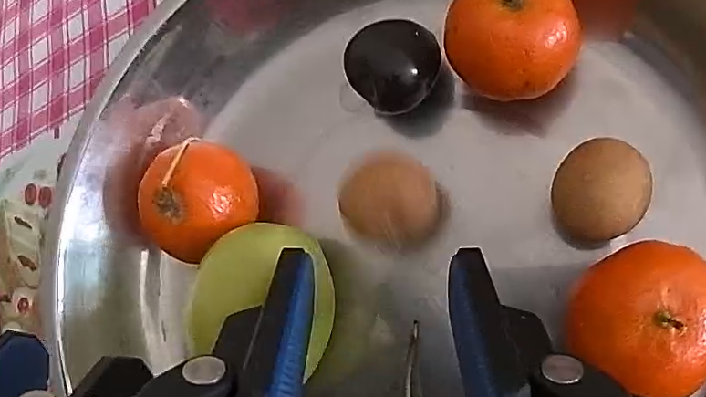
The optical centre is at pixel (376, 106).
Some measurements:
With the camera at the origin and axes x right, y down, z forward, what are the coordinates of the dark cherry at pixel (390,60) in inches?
0.2, -0.6, 5.9

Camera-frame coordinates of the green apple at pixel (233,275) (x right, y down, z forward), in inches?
-1.4, 1.5, 5.2

